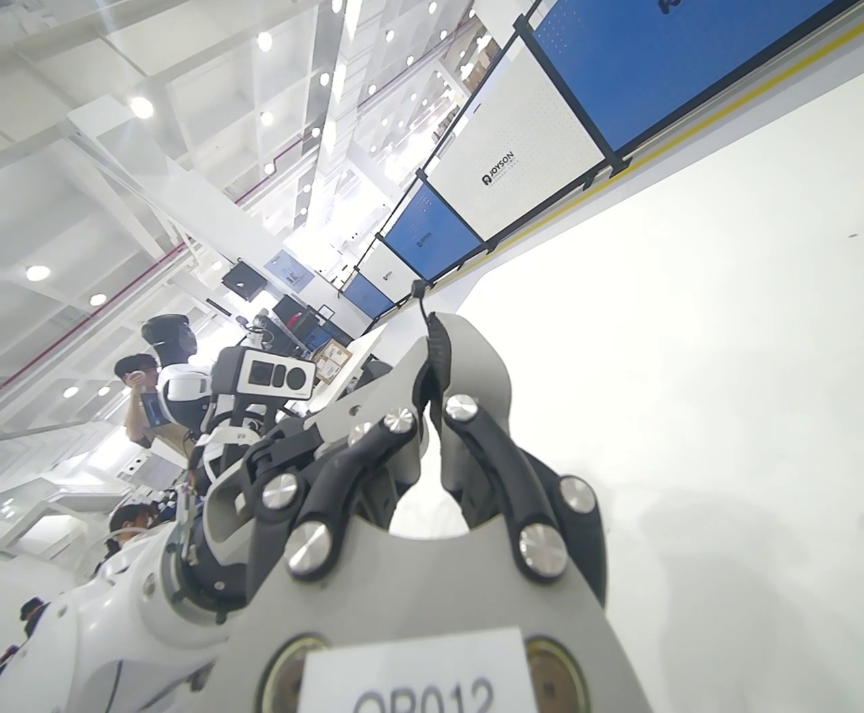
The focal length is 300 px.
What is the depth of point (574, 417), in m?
0.264
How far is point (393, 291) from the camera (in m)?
3.923
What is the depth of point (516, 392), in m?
0.348
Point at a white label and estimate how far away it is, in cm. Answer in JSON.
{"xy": [478, 672], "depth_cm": 4.4}
